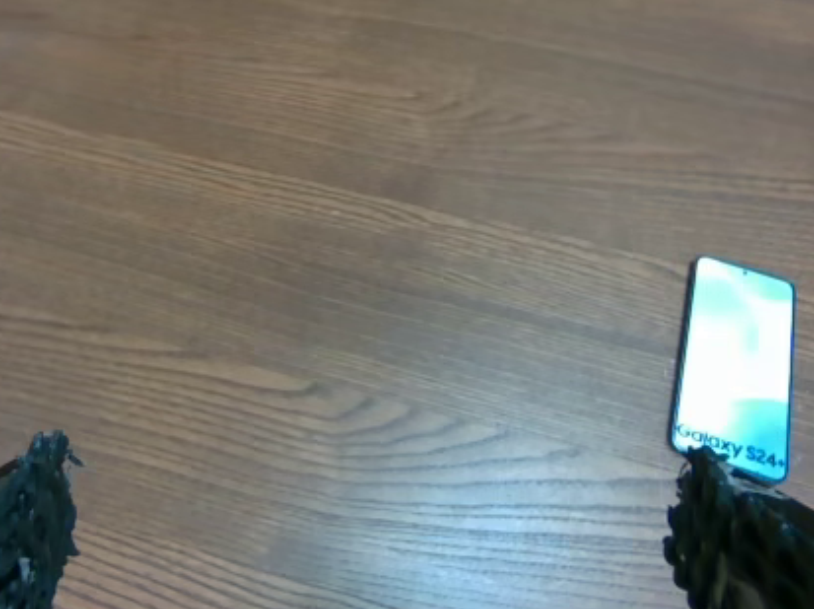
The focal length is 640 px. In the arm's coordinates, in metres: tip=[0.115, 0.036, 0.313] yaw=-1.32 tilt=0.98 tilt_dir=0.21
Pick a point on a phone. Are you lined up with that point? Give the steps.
Phone: pixel (732, 395)
Spot straight below the gripper: (343, 592)
Gap right in the picture ≈ 0.265 m
Gap up in the picture ≈ 0.123 m
Picture right, in the arm's axes = (cos(yaw), sin(yaw)) = (cos(-1.32), sin(-1.32)) = (0.248, -0.969)
Picture up, in the arm's axes = (-sin(yaw), cos(yaw)) = (0.969, 0.248)
Move = gap right × picture right + gap up × picture up = 0.265 × (0.248, -0.969) + 0.123 × (0.969, 0.248) = (0.185, -0.226) m
Target = tip + move = (0.115, 0.036) + (0.185, -0.226) = (0.300, -0.190) m
Length of the move = √(0.185² + (-0.226)²) = 0.292 m
Lined up (within 0.02 m)? 0.292 ≥ 0.02, so no
